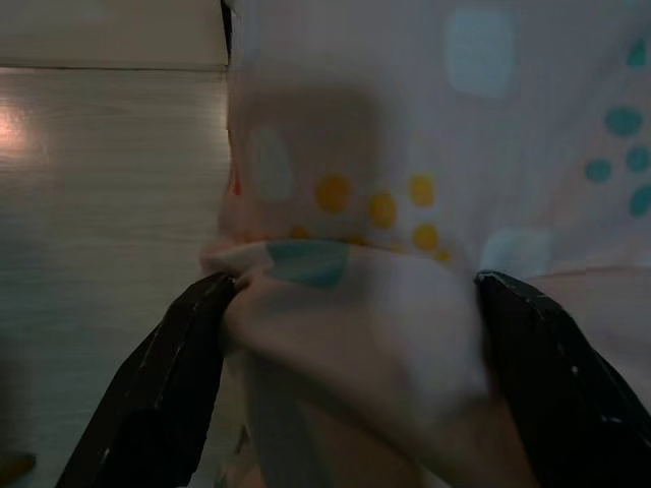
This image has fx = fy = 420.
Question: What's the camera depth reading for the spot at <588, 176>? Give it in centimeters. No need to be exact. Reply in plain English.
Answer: Close to 11 cm.

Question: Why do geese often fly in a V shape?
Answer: Flying in a V helps geese save energy, because each bird gets some lift from the air moved by the one ahead.

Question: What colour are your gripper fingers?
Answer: Black.

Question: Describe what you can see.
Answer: My two gripper fingers are at a piece of pale fabric printed with coloured spots and patches. The fabric is bunched up between them, and a smooth, pale surface with a faint grain shows on the left. The scene is dim and a little blurry.

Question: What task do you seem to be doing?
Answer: Handling or folding a piece of fabric.

